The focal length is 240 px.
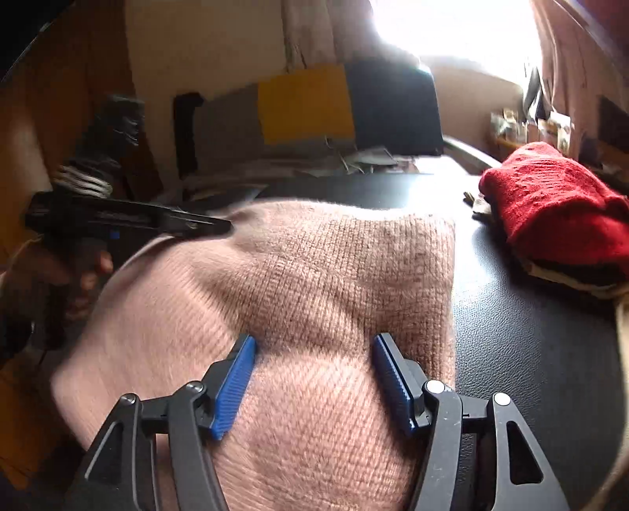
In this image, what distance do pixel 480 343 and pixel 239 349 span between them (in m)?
0.18

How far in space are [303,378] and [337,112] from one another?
97.6 cm

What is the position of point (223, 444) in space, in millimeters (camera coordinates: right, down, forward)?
(-32, 62, 69)

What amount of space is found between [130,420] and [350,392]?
80 mm

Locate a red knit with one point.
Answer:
(558, 212)

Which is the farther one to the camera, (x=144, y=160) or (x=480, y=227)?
(x=144, y=160)

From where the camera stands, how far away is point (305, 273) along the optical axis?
131 millimetres

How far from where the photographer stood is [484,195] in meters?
0.27

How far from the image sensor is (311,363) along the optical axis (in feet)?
0.34

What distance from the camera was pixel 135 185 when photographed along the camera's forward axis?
3.483 feet

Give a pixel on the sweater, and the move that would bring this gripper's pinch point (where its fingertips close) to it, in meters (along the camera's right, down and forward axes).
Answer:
(315, 283), offset (0.000, -0.032, -0.002)

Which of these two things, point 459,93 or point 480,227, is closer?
point 480,227

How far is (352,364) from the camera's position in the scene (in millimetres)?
101

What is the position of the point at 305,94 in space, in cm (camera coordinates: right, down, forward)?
(-2.7, -72.3, 78.2)

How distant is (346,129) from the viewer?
2.674 feet

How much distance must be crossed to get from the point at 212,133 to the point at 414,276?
45.46 inches

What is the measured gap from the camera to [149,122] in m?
1.04

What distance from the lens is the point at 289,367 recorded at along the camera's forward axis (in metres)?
0.10
